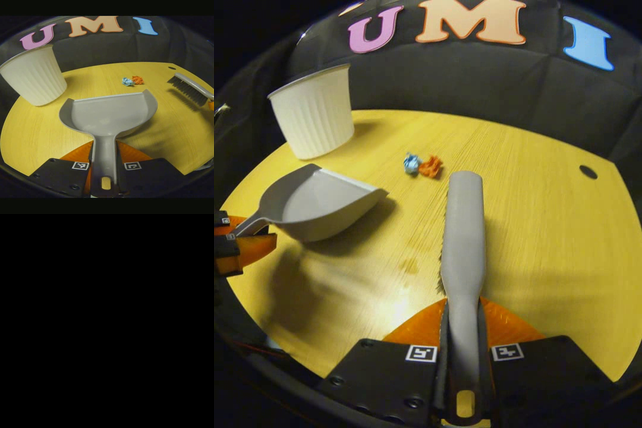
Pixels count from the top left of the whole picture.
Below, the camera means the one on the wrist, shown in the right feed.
Operator: Find the distance between the scraps at column 425, row 169 and the camera.
A) 23.6 cm
B) 54.0 cm
C) 15.6 cm
D) 35.7 cm
Robot: D
Operator: Find the distance between the spot at column 357, row 137 and the camera.
A) 23.6 cm
B) 49.0 cm
Robot: B
Operator: Find the distance between the spot at column 375, row 135 and the camera.
A) 48.6 cm
B) 161.6 cm
C) 88.6 cm
Robot: A
Operator: Find the distance between the dustpan at column 319, row 202 and the camera.
A) 9.3 cm
B) 50.7 cm
C) 28.9 cm
D) 16.4 cm
Robot: C
Operator: Find the distance between the grey broom at column 463, row 231 and the camera.
A) 13.3 cm
B) 6.7 cm
Robot: A
Operator: Find the distance between the spot at column 406, row 242 and the camera.
A) 17.0 cm
B) 26.9 cm
Robot: B
Operator: Relative to the camera, is the spot at column 400, row 290 nearer than the spot at column 441, row 191?
A) Yes
B) No
Robot: A
Operator: depth check: the spot at column 381, row 130 beyond the spot at column 505, row 293?
A) Yes
B) No
Robot: A
